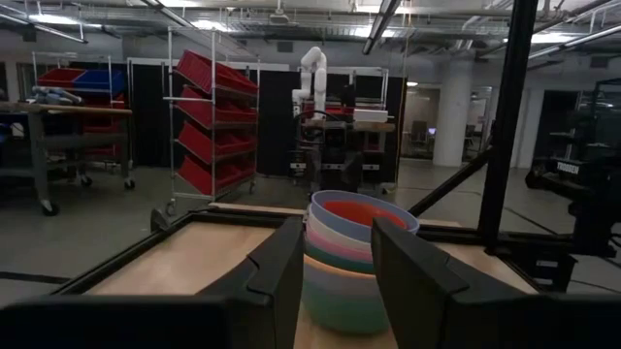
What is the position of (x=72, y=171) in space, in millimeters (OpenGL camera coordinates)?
(-2998, 85, -3868)

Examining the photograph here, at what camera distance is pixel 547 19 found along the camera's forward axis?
4407 mm

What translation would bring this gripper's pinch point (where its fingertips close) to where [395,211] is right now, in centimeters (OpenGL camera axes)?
(11.2, -3.1, -35.5)

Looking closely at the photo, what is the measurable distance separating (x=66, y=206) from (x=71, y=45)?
12.532 feet

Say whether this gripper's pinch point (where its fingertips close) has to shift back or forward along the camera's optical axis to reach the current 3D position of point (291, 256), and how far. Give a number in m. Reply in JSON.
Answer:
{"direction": "back", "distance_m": 0.034}

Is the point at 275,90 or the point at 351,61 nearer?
the point at 275,90

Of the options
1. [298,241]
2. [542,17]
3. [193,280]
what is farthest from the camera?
[542,17]

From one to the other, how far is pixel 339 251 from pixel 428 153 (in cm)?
591.2

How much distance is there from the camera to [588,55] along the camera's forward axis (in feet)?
17.329

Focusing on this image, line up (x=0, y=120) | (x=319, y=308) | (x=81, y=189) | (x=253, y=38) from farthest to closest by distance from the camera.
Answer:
(x=253, y=38), (x=81, y=189), (x=0, y=120), (x=319, y=308)

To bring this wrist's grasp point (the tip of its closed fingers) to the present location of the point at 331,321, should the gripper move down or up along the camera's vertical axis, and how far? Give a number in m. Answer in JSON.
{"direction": "down", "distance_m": 0.160}

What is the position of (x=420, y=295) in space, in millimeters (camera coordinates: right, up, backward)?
(24, -27, -71)

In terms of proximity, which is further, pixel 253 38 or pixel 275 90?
pixel 253 38

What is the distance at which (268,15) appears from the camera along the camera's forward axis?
4819 millimetres

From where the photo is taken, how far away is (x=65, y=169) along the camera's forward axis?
3807mm

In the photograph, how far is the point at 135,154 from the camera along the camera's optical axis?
469.2 centimetres

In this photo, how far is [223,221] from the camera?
2.648 ft

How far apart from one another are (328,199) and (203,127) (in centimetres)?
299.6

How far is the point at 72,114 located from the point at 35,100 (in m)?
0.460

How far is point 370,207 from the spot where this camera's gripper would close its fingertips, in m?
0.394

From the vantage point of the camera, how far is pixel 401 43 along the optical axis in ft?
18.075

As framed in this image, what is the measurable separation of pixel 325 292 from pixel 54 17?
6.647m

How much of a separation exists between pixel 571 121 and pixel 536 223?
3.034 metres

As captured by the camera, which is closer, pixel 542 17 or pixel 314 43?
pixel 542 17

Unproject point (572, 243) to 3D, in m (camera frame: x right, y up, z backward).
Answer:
(0.633, -0.161, -0.757)

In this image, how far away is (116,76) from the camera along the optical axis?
4.416 meters

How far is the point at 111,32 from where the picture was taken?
528.5cm
